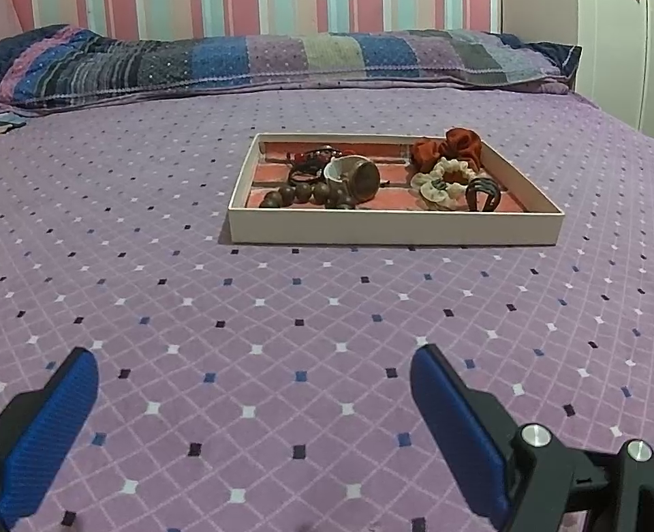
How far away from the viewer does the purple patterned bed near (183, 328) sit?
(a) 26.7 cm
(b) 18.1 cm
(a)
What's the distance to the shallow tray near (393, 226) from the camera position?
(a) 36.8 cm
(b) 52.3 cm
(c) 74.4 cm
(a)
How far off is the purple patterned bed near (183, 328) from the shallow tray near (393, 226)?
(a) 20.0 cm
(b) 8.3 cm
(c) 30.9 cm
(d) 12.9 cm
(a)
